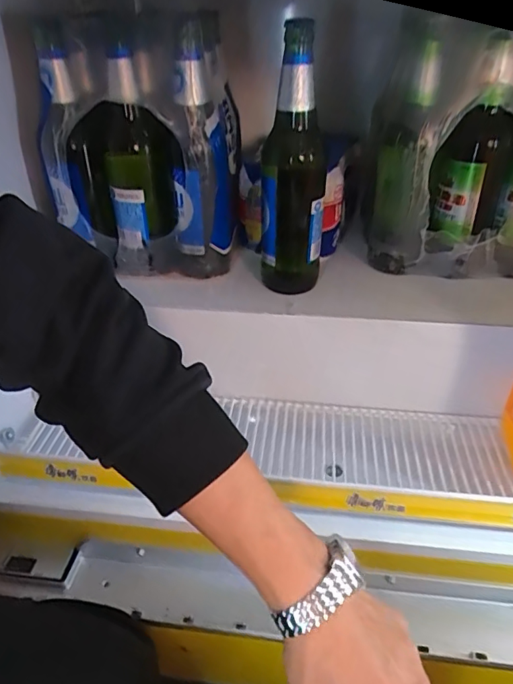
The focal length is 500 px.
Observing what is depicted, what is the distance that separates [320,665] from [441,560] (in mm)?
200

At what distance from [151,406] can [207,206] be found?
0.920ft

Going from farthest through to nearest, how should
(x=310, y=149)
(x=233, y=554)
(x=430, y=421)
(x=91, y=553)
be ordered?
(x=430, y=421)
(x=91, y=553)
(x=310, y=149)
(x=233, y=554)

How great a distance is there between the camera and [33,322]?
0.951ft

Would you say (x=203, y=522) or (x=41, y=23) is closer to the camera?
(x=203, y=522)

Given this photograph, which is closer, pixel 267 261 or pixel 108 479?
pixel 108 479

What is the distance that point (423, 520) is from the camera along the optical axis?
48.3 cm

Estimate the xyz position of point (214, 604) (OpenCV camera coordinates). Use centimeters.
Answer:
(-4.3, 26.8, 50.7)

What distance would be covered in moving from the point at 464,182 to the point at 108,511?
51.3 centimetres

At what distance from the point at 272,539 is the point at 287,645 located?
2.75 inches

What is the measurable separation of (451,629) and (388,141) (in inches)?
19.74

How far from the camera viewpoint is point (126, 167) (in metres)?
0.541

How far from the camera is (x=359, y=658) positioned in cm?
32.0

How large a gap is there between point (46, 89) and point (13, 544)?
473 mm

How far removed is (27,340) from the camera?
29.1cm

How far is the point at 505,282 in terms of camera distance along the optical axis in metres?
0.602

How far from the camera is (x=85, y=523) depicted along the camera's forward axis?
0.508 metres

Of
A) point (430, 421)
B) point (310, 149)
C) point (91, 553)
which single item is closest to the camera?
point (310, 149)

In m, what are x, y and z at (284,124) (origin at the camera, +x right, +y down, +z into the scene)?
(0.028, -0.215, 0.492)

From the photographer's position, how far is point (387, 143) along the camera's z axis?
555 mm

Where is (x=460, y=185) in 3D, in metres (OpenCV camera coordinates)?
(0.224, -0.172, 0.546)

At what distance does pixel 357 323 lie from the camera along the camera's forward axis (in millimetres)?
535
